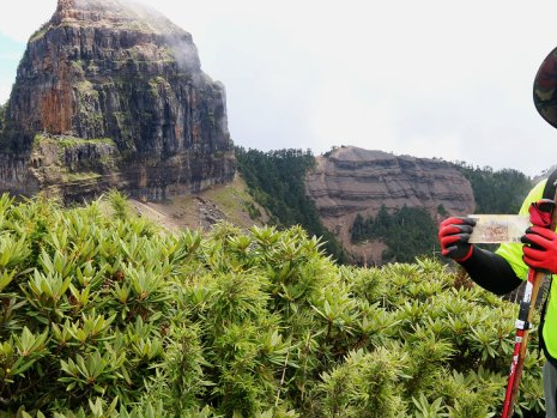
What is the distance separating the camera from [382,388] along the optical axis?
3.75m

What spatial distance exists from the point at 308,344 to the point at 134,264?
1.35 metres

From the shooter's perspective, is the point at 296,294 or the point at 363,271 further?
the point at 363,271

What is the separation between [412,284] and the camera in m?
6.71

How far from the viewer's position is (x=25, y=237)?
3.87 metres

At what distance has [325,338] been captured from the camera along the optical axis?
4.92m

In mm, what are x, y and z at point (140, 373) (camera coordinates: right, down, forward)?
(-721, 899, 3351)

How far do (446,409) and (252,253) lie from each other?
2099 millimetres

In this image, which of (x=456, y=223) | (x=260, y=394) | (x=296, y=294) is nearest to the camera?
(x=456, y=223)

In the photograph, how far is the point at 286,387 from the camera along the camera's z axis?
410cm

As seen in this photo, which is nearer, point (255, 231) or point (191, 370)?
point (191, 370)

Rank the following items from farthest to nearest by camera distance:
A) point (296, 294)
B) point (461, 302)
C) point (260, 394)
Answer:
point (461, 302) > point (296, 294) > point (260, 394)

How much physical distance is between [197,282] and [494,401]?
273cm

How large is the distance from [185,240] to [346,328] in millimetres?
1575

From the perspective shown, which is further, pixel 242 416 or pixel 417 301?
pixel 417 301

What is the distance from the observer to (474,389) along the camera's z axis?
4.84 meters

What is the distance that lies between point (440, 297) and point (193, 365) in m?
3.58

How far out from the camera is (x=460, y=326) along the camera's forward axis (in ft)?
17.7

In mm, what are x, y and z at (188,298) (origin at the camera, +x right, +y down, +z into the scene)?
(-536, 567, 3778)

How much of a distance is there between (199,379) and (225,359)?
211mm

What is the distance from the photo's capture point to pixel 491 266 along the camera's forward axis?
10.5 ft

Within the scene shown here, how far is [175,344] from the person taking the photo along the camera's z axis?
3314 mm

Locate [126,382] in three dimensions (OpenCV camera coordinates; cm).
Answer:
(-78, 93, 330)
